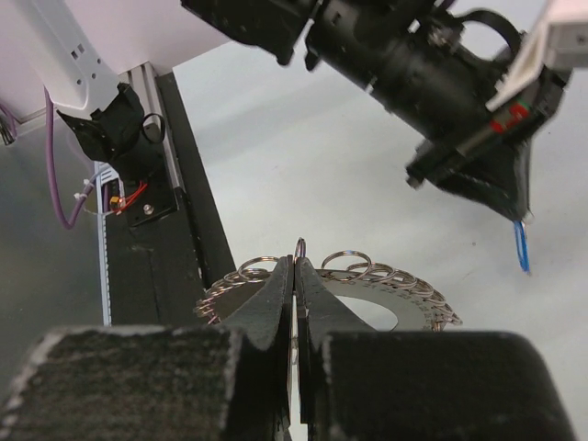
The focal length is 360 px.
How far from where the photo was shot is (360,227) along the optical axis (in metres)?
0.419

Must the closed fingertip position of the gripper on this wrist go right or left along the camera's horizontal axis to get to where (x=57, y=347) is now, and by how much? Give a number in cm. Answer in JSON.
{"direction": "left", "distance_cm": 2.2}

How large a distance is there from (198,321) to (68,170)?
39.7 cm

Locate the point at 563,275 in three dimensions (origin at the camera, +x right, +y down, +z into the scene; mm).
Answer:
(255, 50, 341)

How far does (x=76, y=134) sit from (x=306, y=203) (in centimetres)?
29.5

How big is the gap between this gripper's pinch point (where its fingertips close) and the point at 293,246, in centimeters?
27.7

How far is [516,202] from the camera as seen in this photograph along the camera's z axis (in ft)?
0.891

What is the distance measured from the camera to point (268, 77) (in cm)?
60.9

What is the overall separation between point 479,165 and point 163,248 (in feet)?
1.232

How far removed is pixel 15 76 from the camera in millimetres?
655

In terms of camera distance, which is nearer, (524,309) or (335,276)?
(335,276)

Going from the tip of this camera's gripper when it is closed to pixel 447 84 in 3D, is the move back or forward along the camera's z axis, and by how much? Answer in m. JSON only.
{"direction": "forward", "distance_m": 0.066}

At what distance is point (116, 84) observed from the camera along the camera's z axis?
424 mm

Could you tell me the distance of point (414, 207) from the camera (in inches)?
16.38

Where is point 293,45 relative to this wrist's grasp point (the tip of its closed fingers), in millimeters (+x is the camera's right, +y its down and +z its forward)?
(-2, -128, 75)

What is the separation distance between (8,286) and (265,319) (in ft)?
1.880

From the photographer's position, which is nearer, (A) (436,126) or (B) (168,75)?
(A) (436,126)

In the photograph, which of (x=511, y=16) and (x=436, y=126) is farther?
(x=511, y=16)

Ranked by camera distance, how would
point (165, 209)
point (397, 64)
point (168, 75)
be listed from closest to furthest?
point (397, 64)
point (165, 209)
point (168, 75)

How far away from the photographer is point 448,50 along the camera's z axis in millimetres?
214

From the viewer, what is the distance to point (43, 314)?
45.4cm

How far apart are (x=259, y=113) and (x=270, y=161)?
0.106 metres

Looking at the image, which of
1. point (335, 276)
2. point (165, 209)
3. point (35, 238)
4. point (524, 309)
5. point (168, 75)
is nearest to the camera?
point (335, 276)

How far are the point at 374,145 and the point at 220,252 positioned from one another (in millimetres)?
245

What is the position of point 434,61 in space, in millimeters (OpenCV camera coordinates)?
(82, -97, 215)

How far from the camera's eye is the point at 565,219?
36.8cm

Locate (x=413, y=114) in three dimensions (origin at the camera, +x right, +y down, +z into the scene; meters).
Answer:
(0.076, -0.071, 0.234)
